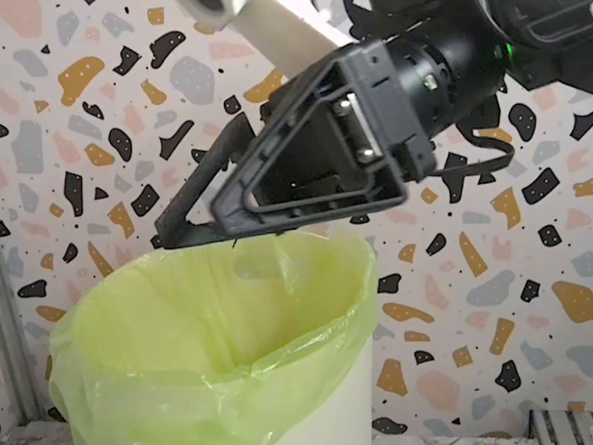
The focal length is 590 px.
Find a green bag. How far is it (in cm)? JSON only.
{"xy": [215, 341], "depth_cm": 65.4}
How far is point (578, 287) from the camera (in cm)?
72.2
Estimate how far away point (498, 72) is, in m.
0.328
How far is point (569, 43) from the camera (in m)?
0.299
